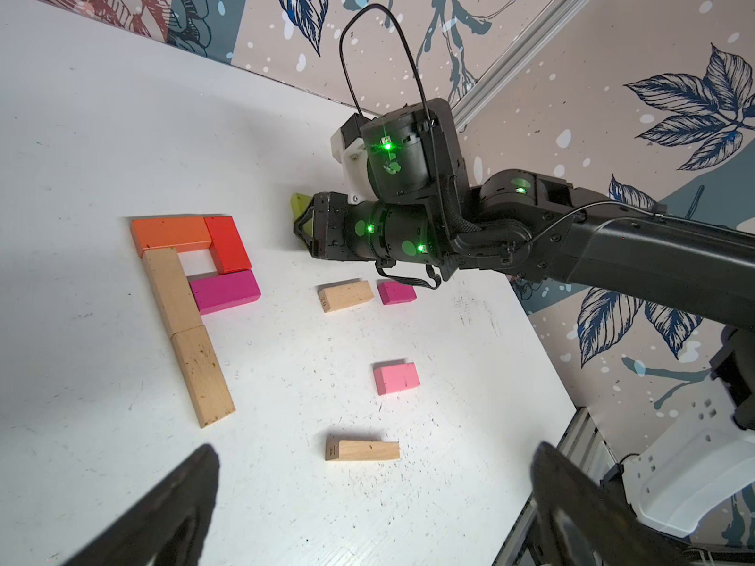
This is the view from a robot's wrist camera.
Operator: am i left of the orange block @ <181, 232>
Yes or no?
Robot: No.
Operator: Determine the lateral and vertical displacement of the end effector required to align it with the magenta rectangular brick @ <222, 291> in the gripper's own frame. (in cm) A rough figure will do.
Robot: 14 left / 6 down
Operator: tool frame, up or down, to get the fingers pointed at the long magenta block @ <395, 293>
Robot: down
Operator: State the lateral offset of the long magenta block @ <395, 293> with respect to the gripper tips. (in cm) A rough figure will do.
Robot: 3 right
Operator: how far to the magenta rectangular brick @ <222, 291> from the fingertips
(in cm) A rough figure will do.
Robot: 25
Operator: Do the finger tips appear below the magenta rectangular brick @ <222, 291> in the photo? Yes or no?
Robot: Yes.
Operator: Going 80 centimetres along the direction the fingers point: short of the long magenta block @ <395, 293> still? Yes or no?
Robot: No.
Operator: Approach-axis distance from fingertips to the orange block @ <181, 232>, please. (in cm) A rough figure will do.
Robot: 22
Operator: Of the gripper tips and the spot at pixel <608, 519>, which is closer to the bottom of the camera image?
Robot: The spot at pixel <608, 519>.
